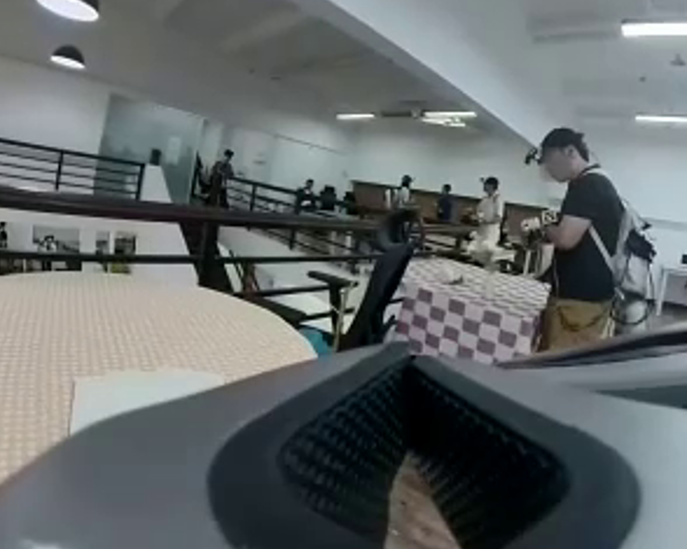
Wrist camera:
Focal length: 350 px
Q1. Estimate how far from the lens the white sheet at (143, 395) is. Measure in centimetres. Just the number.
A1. 67.6

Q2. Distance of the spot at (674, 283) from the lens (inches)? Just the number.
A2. 168.6

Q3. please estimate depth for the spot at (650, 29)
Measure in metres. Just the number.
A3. 1.708

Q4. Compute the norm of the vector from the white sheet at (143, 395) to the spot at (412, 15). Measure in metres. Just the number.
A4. 2.566

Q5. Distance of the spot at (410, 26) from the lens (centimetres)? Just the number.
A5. 199.2

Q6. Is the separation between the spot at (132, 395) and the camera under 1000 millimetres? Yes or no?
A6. yes

